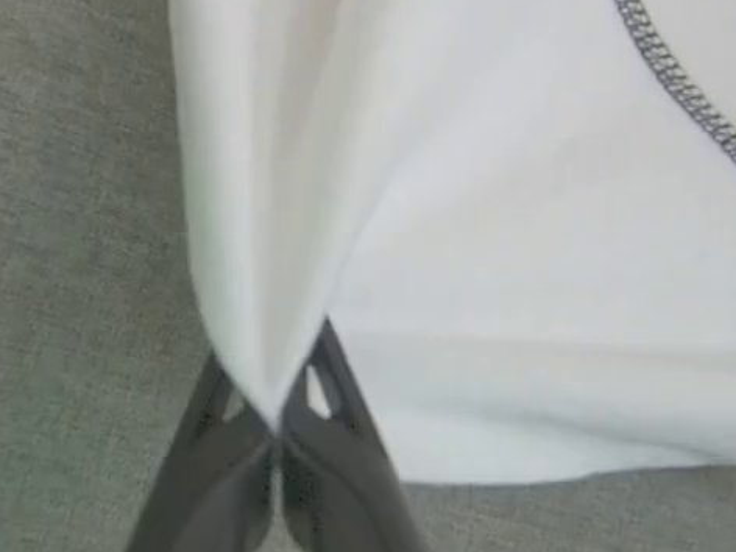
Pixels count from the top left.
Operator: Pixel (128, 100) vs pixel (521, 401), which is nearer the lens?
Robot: pixel (128, 100)
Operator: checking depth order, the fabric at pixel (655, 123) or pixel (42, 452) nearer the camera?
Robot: pixel (42, 452)
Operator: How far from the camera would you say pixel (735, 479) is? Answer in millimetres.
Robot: 228
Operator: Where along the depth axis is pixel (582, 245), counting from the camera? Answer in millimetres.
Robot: 182
